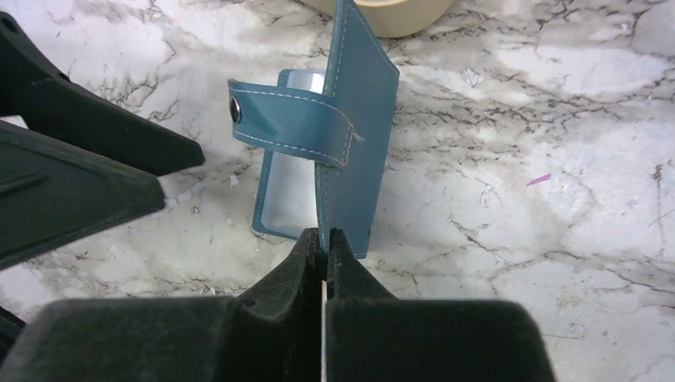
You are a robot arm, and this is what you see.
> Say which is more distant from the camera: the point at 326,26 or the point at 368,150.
the point at 326,26
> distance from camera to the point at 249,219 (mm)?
228 mm
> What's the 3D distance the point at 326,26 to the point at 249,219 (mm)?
132 mm
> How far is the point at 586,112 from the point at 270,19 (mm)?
194 mm
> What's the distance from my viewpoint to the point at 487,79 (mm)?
186 mm
